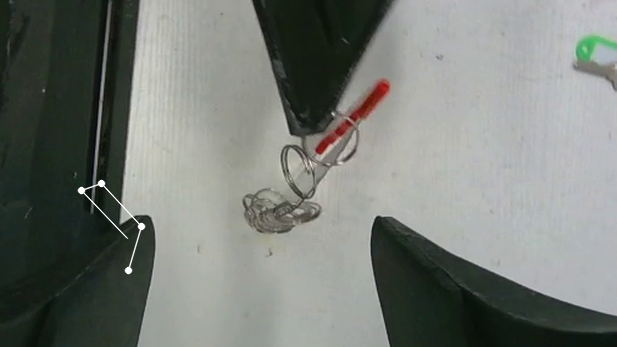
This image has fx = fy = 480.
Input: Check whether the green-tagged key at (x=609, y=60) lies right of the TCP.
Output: yes
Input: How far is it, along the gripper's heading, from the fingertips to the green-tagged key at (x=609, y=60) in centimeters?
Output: approx. 21.2 cm
